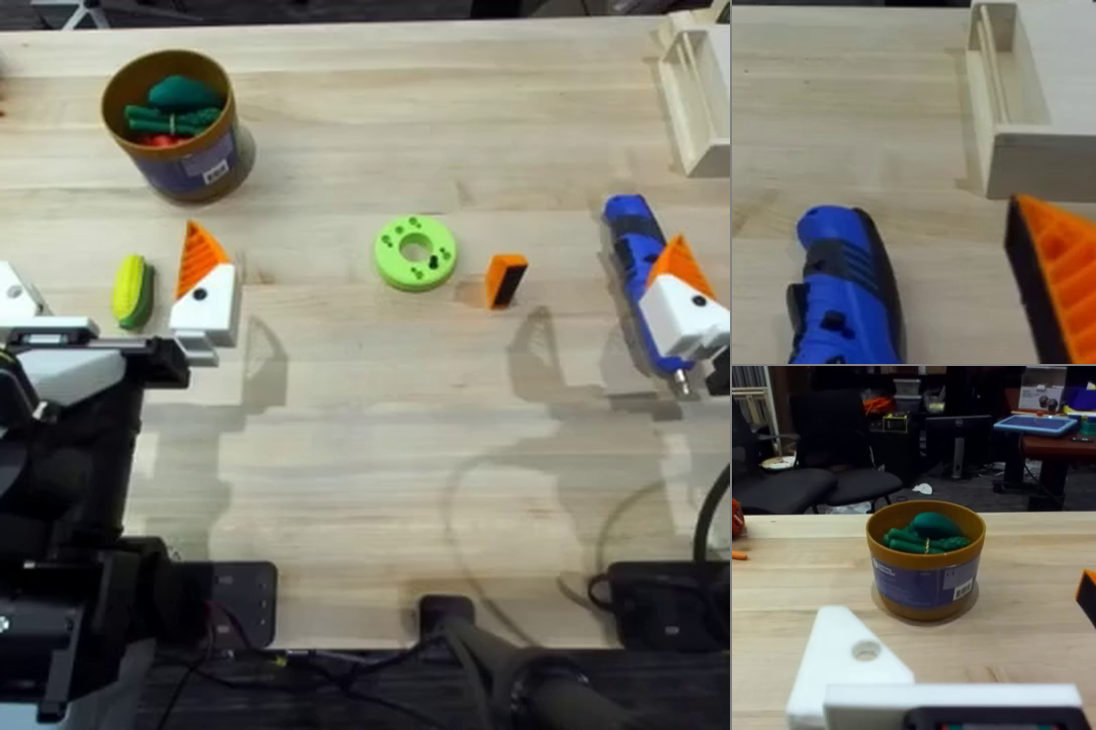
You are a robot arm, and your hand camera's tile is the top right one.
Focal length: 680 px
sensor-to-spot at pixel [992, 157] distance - 42.4cm
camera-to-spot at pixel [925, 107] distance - 51.6cm
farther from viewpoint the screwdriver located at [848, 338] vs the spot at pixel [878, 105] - The spot at pixel [878, 105]
